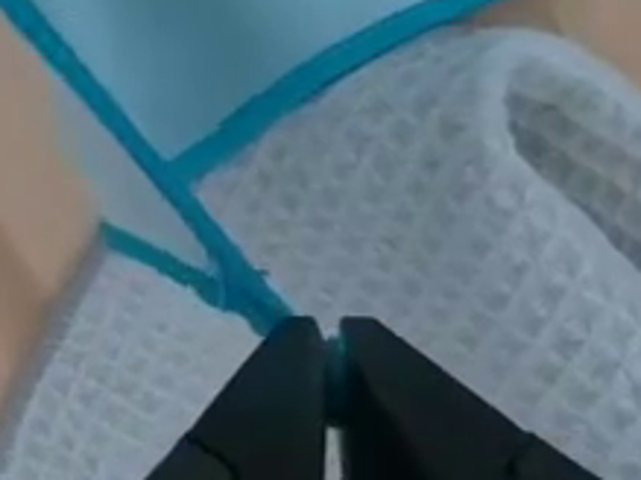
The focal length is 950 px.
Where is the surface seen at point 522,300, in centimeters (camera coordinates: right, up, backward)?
(3.7, -1.1, -17.8)

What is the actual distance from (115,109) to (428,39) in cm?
7.3

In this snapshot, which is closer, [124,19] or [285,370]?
[285,370]

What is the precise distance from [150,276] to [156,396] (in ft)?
0.09

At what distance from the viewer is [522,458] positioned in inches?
2.90

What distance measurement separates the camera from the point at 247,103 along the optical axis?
0.693 ft

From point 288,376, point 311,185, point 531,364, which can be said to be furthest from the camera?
point 311,185

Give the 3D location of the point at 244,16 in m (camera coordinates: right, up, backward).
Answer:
(-0.017, 0.050, -0.208)

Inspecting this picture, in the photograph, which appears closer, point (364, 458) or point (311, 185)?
point (364, 458)

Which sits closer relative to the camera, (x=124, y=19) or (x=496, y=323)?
(x=496, y=323)

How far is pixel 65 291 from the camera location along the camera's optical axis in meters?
0.23

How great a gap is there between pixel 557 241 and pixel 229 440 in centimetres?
11.5

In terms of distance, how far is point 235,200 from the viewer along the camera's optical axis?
21.2 centimetres

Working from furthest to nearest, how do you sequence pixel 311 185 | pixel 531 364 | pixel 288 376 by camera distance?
pixel 311 185 → pixel 531 364 → pixel 288 376

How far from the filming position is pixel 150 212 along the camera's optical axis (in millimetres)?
220

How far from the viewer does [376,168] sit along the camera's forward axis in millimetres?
193

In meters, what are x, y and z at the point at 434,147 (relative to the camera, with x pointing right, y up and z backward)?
(0.021, 0.018, -0.183)

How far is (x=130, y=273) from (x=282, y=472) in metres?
0.15

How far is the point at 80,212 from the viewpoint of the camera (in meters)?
0.22

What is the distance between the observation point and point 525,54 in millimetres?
184

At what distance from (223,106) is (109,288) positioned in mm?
50

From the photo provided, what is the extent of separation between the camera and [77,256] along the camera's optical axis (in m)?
0.22

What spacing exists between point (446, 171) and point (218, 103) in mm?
60
